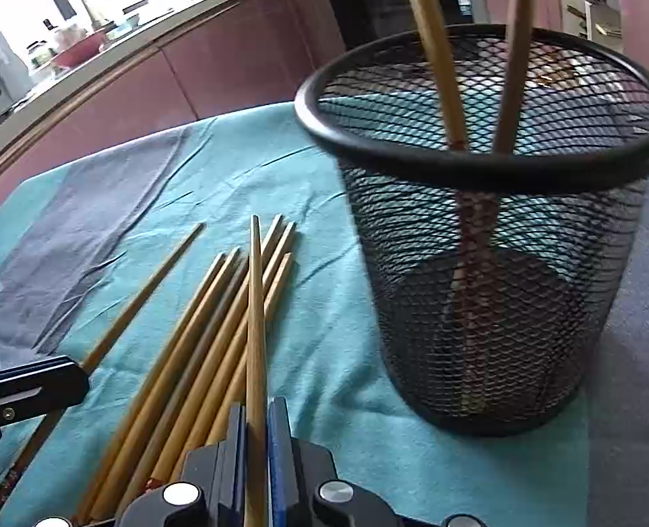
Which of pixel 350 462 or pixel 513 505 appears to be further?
pixel 350 462

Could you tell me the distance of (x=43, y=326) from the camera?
20.4cm

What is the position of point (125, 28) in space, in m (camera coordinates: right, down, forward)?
(-0.722, -0.955, 1.299)

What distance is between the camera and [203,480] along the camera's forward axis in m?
0.077

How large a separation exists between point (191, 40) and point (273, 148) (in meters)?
1.019

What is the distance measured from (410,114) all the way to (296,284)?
9.3 cm

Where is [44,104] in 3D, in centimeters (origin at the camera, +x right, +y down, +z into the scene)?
(-51.2, -32.7, 61.5)

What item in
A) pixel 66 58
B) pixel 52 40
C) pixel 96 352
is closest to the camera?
pixel 96 352

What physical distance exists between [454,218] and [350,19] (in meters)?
2.297

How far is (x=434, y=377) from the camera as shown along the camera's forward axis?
4.27 inches

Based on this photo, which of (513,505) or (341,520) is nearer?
(341,520)

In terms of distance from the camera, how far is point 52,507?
118mm

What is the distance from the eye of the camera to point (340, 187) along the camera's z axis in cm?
22.3

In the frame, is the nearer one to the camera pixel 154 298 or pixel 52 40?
pixel 154 298

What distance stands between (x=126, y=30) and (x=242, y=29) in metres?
0.466

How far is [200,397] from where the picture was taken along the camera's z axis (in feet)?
0.466

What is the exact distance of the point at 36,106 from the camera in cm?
60.0

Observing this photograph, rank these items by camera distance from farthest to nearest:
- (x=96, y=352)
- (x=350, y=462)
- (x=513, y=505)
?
(x=96, y=352), (x=350, y=462), (x=513, y=505)

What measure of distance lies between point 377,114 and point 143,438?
0.135 metres

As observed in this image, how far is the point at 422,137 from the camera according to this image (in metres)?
0.112

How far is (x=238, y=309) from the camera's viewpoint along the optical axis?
0.562ft

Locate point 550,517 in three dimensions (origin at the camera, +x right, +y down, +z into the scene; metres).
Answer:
(0.069, 0.068, 0.089)

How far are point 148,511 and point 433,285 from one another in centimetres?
7.1
